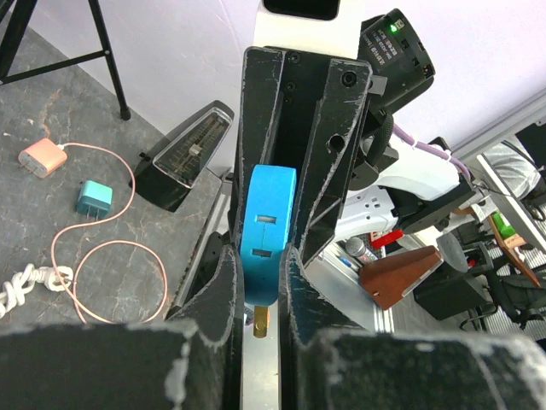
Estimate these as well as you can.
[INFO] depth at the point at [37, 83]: 59.5 centimetres
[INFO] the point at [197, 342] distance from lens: 3.3 centimetres
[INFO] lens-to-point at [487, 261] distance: 318.6 centimetres
